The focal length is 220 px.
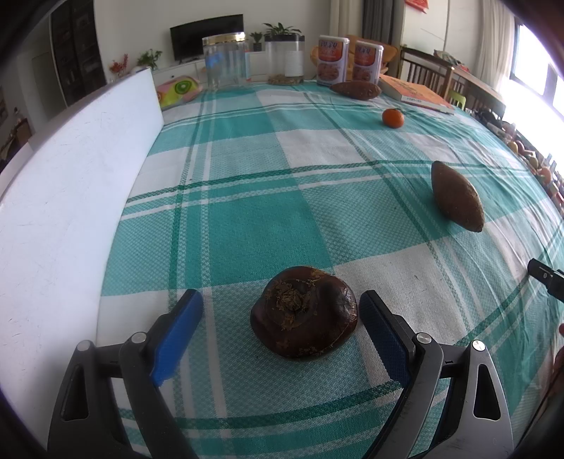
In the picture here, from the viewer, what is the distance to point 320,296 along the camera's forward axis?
0.089 metres

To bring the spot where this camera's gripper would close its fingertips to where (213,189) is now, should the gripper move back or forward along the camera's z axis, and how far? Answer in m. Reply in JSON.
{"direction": "forward", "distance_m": 0.040}

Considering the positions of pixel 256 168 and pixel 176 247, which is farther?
pixel 256 168

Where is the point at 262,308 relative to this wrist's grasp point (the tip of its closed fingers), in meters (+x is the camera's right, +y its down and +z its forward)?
(-0.007, -0.002, -0.038)

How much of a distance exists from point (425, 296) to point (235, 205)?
0.147 metres

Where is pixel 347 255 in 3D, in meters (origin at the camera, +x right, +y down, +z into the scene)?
(0.043, 0.013, 0.131)

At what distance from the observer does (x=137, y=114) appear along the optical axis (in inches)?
7.14

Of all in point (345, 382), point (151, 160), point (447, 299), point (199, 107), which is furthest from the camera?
point (199, 107)

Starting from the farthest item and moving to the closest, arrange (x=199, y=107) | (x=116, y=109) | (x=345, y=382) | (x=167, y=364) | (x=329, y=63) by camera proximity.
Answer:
(x=329, y=63), (x=199, y=107), (x=116, y=109), (x=345, y=382), (x=167, y=364)

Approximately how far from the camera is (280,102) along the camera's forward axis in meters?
0.296

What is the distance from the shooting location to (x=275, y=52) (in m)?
0.322

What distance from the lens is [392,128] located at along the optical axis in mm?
255

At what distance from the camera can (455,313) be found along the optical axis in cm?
10.0

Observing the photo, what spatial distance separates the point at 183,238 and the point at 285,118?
20.7 cm

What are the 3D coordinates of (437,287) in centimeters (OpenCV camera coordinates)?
(10.5, 3.6, 11.3)

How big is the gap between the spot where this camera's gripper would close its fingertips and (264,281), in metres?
0.014

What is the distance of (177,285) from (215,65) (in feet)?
1.348

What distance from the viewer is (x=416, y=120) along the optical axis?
0.293 meters

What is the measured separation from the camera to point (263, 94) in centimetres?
32.7

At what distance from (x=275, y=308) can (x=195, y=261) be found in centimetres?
6.6

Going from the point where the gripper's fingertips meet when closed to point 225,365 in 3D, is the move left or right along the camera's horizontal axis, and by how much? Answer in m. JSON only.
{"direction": "left", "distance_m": 0.027}

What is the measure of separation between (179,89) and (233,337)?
1.352 ft

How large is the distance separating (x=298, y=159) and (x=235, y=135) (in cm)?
8.7

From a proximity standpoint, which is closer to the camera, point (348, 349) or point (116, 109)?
point (348, 349)

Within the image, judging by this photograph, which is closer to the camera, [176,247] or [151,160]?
[176,247]

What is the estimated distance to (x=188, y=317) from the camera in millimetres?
92

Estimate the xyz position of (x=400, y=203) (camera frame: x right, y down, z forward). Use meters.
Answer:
(0.102, -0.025, 0.160)
